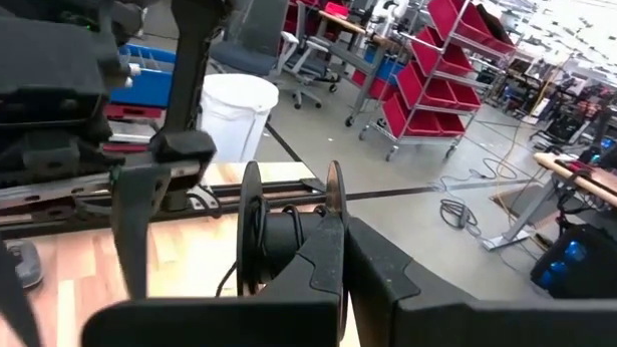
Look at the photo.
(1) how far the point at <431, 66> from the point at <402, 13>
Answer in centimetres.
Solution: 71.0 centimetres.
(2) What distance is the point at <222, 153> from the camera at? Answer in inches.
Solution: 76.1 inches.
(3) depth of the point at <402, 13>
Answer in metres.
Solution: 3.162 metres.
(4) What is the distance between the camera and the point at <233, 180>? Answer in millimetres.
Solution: 783 millimetres.
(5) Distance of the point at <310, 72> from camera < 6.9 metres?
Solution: Yep.
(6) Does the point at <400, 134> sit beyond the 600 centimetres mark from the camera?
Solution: Nope.
